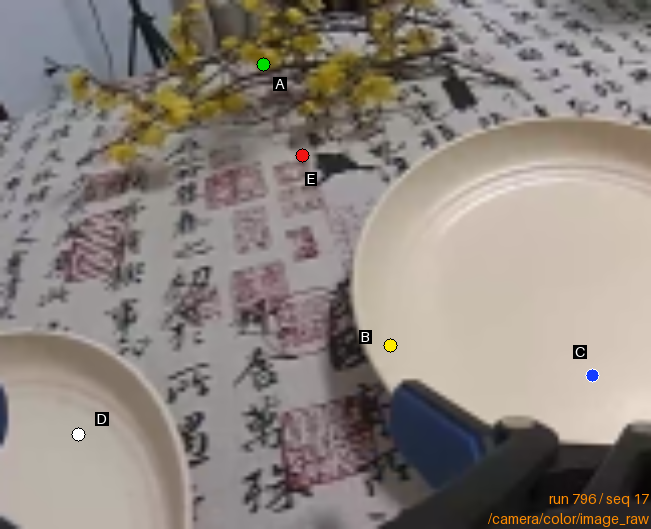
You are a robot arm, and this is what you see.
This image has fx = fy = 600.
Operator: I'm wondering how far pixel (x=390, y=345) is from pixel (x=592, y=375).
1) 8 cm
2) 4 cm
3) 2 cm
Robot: 1
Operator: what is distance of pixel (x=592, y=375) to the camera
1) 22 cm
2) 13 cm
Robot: 1
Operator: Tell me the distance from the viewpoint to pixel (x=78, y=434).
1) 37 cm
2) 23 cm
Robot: 2
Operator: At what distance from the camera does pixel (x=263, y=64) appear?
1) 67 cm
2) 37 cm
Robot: 2
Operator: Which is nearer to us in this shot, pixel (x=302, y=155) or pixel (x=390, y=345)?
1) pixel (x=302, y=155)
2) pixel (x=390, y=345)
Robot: 2
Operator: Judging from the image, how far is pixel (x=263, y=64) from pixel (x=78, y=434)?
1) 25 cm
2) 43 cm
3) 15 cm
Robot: 1
